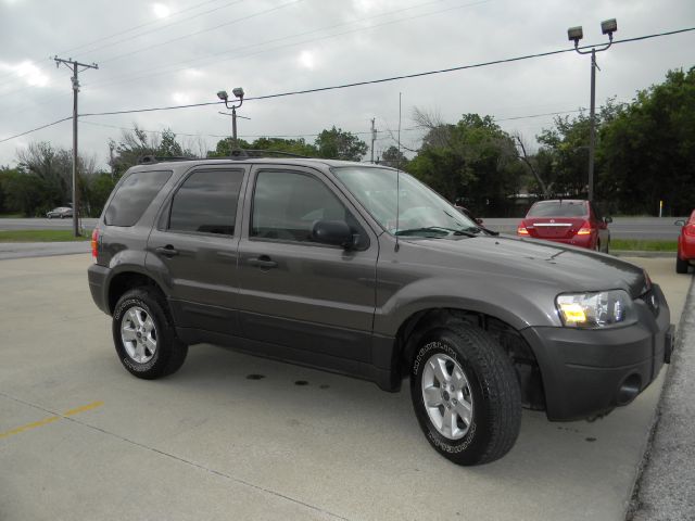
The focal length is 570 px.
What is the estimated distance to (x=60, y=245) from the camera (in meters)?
20.5

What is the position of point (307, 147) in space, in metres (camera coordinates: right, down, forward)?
(-5.47, -15.67, 78.75)

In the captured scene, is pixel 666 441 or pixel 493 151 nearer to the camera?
pixel 666 441

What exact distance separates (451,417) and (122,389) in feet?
8.95

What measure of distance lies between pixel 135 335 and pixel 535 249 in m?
3.26

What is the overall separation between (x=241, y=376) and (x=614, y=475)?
2953 millimetres

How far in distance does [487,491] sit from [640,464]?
1.00 m

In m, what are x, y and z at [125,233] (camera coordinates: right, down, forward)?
(-1.89, -0.23, 4.85)

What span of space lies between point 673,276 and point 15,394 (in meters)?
10.5

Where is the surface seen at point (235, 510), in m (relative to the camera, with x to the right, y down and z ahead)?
(-0.55, 1.22, 2.78)

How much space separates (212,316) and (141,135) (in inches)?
2999

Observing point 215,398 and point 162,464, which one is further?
point 215,398

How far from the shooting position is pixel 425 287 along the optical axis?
3244mm

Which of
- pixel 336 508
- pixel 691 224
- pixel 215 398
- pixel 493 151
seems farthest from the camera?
pixel 493 151

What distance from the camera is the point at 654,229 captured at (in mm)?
25625

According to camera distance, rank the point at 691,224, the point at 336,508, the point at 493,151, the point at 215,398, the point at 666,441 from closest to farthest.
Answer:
the point at 336,508 → the point at 666,441 → the point at 215,398 → the point at 691,224 → the point at 493,151

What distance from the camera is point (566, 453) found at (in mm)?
3436

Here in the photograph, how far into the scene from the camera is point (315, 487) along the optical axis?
9.82ft

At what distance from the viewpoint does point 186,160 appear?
16.0ft

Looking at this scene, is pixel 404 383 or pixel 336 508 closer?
pixel 336 508

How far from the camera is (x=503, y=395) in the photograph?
2.96 metres

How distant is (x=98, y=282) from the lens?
506 centimetres

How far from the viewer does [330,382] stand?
4.69 m
